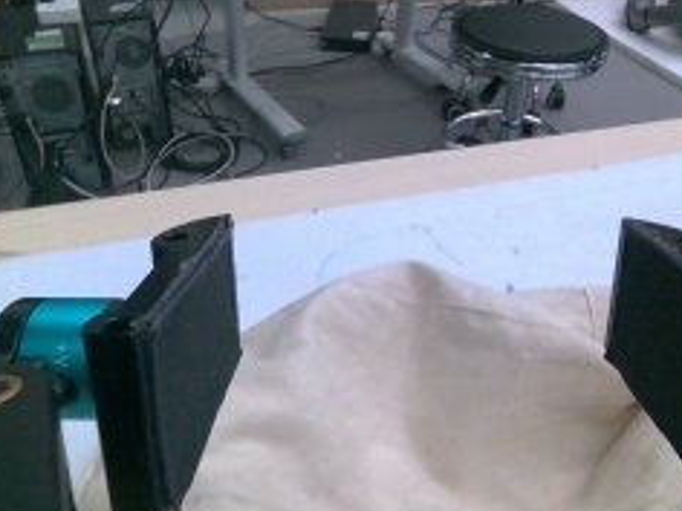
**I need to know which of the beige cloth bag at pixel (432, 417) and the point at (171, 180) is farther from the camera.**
point at (171, 180)

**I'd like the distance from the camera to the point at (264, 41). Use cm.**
223.8

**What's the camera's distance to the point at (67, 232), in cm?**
38.8

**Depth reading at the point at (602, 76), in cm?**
212.1

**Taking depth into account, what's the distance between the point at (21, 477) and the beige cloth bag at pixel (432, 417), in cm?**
20.2

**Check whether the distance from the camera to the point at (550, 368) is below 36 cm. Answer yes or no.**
yes

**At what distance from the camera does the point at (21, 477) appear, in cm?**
5.5

